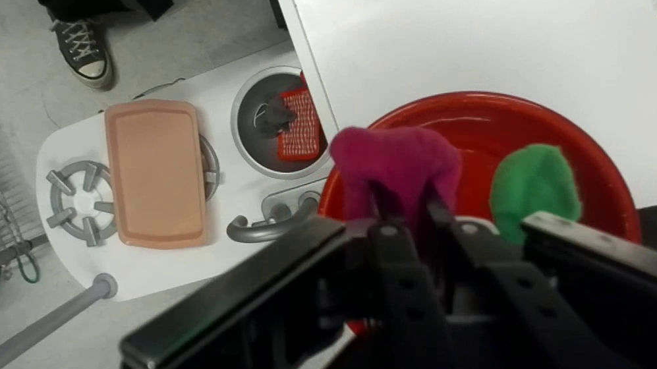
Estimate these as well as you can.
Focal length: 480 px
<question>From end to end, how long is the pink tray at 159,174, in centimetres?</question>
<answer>It measures roughly 23.0 cm.</answer>
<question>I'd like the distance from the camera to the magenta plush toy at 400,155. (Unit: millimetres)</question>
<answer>Looks like 173 mm.</answer>
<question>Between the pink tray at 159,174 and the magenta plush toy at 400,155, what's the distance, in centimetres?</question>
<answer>That's roughly 62.3 cm.</answer>
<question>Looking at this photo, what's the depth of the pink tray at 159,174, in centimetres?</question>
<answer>73.3 cm from the camera.</answer>
